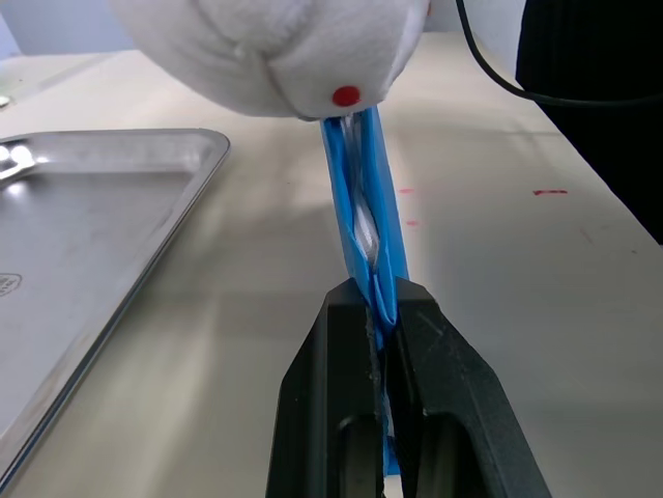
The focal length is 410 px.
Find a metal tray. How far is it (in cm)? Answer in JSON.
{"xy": [99, 204], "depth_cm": 28.0}
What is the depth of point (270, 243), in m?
0.226
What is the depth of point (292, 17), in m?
0.070
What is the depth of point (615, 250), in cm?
19.9
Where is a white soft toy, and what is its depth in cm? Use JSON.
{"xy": [307, 59], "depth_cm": 7.4}
